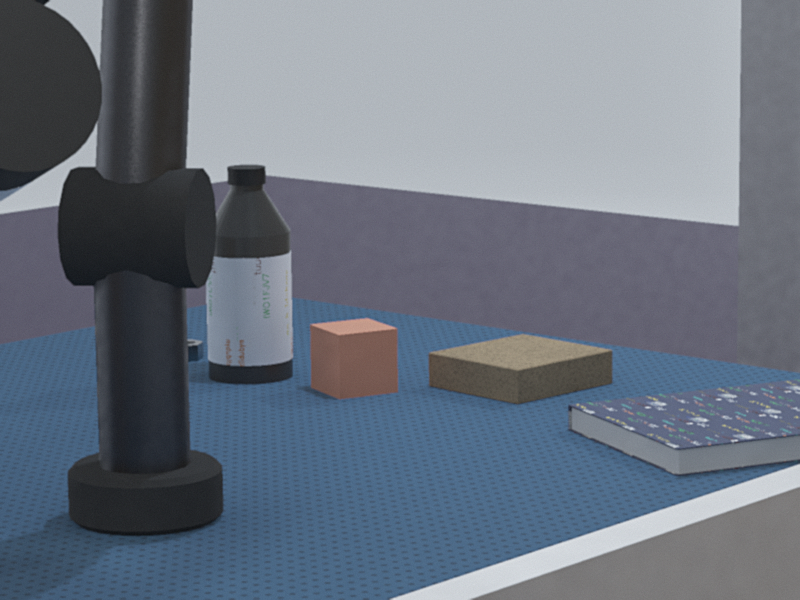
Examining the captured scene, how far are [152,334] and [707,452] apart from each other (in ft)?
1.285

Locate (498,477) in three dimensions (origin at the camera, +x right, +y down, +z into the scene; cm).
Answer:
(6.5, 11.7, 174.0)

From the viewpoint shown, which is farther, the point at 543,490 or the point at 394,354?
the point at 394,354

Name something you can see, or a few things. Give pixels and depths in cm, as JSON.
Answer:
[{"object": "box", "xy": [520, 368], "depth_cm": 195.9}]

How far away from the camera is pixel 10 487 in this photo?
1728 millimetres

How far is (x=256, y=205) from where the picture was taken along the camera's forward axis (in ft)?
6.675

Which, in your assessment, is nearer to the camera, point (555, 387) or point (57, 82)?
point (57, 82)

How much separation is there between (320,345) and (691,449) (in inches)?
14.74

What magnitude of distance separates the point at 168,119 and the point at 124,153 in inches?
1.35

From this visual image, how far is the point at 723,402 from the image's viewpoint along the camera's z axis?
6.143 feet

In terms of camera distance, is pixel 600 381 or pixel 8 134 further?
pixel 600 381

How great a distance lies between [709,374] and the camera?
6.765 feet

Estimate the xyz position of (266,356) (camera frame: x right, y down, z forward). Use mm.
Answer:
(-104, 44, 2042)

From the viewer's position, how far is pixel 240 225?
202.7cm

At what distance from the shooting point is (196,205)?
1.596 meters

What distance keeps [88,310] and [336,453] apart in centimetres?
424.4

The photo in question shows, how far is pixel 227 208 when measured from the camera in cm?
203.7

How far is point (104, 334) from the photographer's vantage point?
1.608 metres
